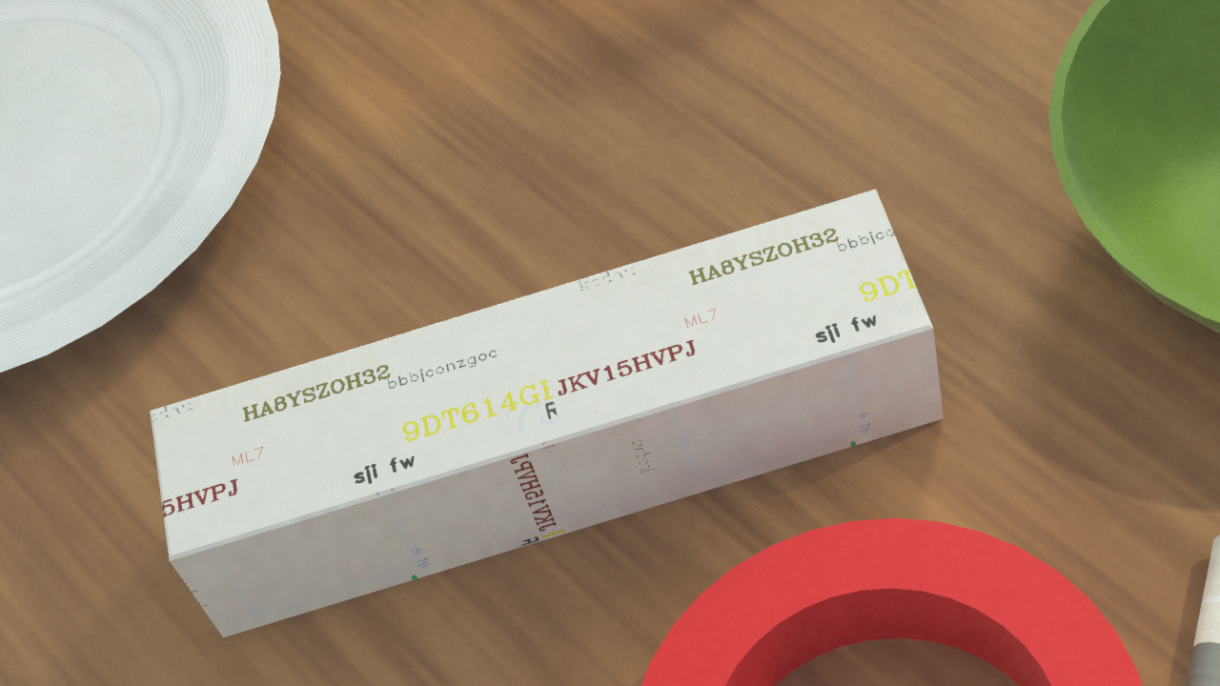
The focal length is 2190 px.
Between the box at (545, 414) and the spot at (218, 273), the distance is 14.0 cm.
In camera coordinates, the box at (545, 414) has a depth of 51.2 cm.
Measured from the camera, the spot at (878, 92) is 60.3 cm away.
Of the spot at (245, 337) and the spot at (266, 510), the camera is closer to the spot at (266, 510).
